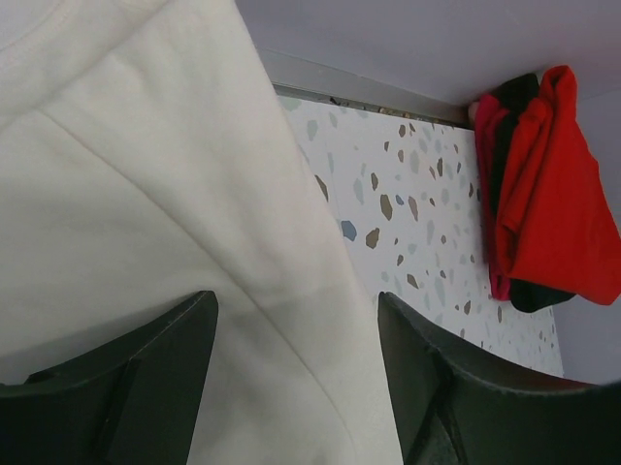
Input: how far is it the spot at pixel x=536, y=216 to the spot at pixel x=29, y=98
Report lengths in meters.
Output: 0.392 meters
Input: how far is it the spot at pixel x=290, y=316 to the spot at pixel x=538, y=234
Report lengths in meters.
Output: 0.304 meters
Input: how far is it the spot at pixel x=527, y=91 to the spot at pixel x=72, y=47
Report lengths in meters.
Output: 0.412 meters
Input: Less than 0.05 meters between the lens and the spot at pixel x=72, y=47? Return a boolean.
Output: False
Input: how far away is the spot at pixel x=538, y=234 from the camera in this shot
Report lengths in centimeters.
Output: 36.7 centimeters
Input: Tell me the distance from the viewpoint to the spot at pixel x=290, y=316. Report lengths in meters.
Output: 0.170 meters
